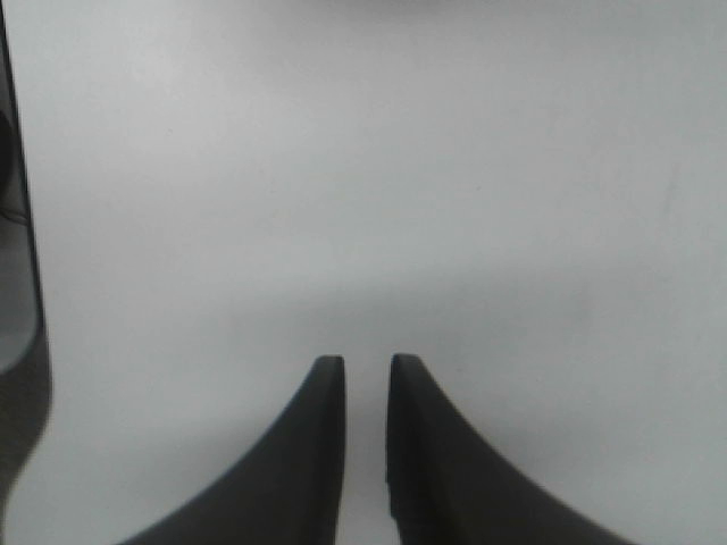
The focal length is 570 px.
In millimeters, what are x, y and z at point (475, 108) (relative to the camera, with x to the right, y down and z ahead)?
(47, -60, 239)

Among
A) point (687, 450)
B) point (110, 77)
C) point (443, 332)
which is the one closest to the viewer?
point (110, 77)

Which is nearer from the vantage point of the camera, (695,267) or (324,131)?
(324,131)

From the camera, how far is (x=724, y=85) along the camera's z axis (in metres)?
0.26

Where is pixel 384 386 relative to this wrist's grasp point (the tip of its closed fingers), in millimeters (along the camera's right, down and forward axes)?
(9, 28, 126)

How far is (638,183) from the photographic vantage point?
0.26m

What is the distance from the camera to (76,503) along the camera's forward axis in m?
0.23

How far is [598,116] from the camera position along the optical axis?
250 mm

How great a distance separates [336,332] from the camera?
24.0cm

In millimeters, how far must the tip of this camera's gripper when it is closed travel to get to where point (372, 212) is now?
125

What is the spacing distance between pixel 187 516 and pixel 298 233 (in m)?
0.17

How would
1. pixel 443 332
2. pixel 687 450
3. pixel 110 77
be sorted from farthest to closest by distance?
pixel 687 450
pixel 443 332
pixel 110 77

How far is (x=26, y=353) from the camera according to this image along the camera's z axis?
0.718 ft

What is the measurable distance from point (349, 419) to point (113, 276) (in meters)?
0.11

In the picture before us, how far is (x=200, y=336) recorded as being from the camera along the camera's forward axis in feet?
0.76

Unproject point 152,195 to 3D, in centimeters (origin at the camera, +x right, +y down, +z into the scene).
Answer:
(-8.2, -2.1, 22.1)

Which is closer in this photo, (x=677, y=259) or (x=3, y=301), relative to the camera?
(x=3, y=301)

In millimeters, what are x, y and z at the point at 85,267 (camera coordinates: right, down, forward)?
(-107, 6, 220)

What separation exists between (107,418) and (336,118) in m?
0.15

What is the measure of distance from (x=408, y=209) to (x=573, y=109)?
8.5cm

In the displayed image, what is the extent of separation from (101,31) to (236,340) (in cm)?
12.8

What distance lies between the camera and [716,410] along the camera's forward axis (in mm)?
281

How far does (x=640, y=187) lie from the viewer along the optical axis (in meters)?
0.26

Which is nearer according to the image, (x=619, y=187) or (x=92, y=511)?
(x=92, y=511)

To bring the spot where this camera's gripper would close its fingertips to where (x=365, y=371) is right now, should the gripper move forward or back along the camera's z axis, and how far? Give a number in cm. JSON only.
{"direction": "forward", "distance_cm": 12.4}

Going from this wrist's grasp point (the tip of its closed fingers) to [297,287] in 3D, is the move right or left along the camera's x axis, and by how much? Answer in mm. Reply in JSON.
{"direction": "left", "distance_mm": 28}

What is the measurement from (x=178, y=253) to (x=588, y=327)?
0.18 meters
